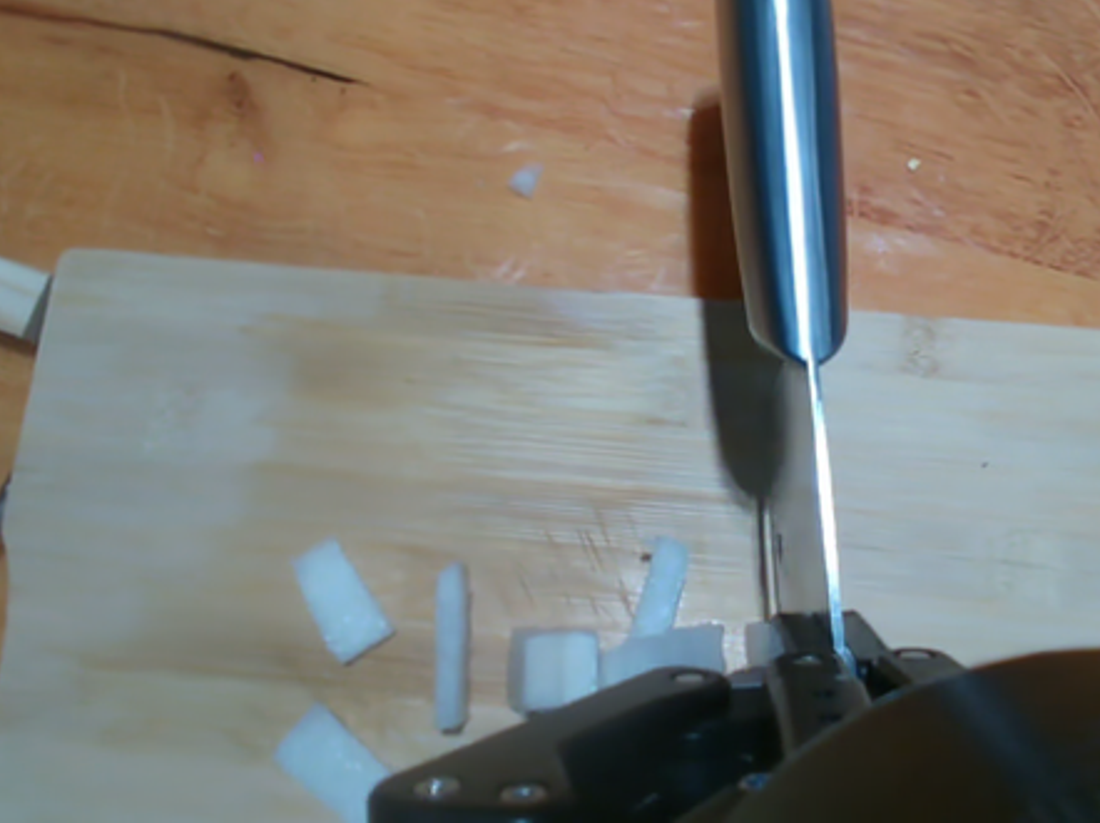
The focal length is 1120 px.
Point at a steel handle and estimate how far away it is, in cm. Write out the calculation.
Position in the image: (775, 11)
Edges: (728, 148), (839, 140)
Apparent span = sqrt((839 - 728)**2 + (148 - 140)**2) = 111 px
Actual span ~ 2.0 cm
Depth = focal length * actual span / apparent span = 1120 * 2.0 / 111 = 20.2 cm
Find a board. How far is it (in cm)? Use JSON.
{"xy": [498, 426], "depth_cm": 29.7}
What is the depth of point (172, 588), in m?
0.291
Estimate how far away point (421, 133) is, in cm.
33.6
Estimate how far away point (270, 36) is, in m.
0.346
